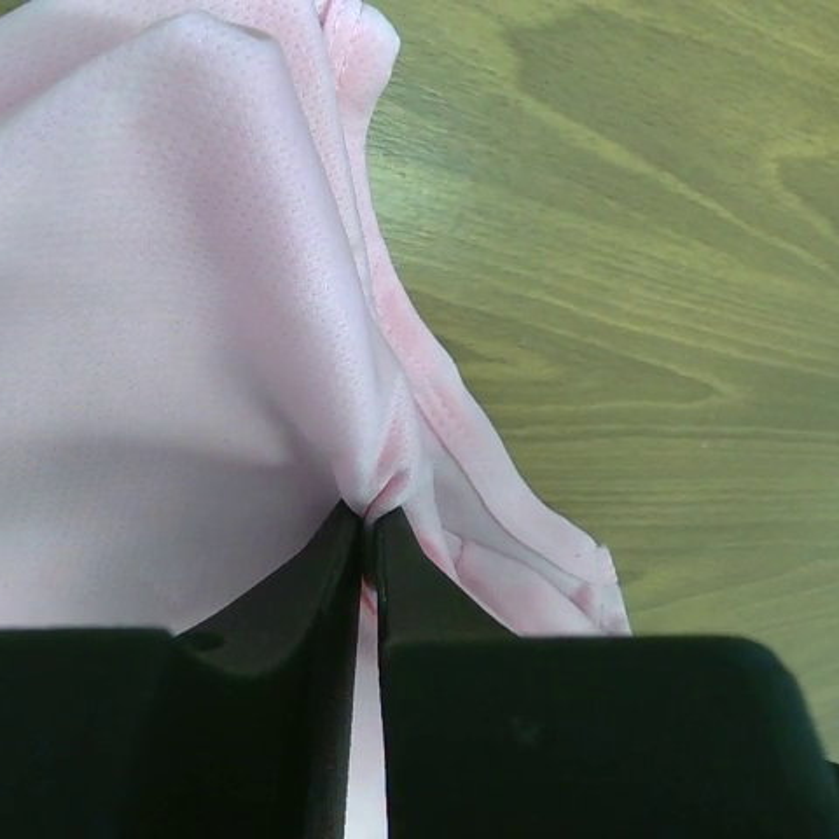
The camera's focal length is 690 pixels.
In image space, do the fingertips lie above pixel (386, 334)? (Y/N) N
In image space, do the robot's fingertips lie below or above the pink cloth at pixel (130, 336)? below
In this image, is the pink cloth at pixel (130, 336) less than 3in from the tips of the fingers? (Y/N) Y
